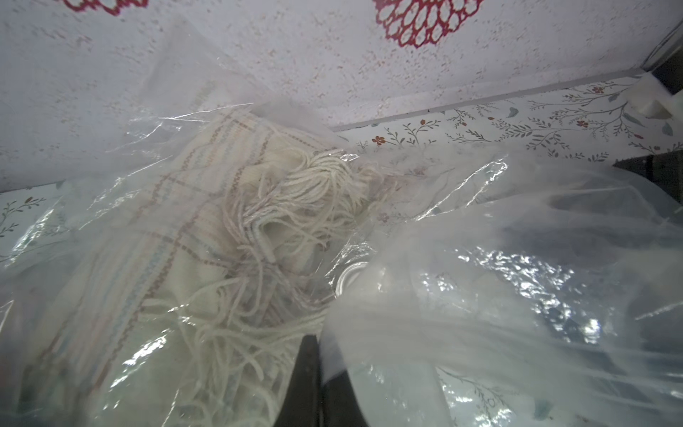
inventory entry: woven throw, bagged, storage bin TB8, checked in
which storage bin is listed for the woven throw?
It's listed in storage bin TB8.
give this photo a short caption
fringed textile under clear plastic
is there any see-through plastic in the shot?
Yes, clear shiny plastic covers much of the view.
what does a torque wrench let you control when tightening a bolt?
how much torque is applied
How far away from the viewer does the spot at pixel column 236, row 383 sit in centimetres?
19.7 centimeters.
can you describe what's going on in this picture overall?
A cream striped cloth with long stringy fringe lies in or under shiny clear plastic on a surface with a floral print. Behind it is a pale panel with red lacy designs, and dark gripper tips poke in from the bottom edge.
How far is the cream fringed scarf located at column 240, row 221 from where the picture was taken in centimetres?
24.4 centimeters.
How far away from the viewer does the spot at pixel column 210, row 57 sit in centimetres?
29.6 centimeters.
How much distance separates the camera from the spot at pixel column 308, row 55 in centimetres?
32.0 centimeters.
